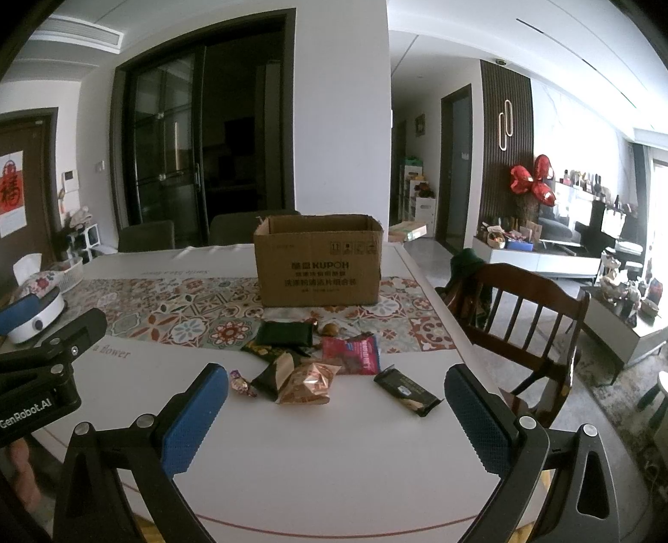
1. Do you see a wooden chair anywhere? Answer in JSON.
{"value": true}
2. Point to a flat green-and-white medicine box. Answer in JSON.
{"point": null}
3. Say the depth of the spot at (421, 179). In m, please. Answer in JSON.
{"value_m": 3.874}
4. Do you think the cardboard box at pixel (318, 259) or the spot at (178, 106) is closer to the camera? Answer in JSON.
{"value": "cardboard box at pixel (318, 259)"}
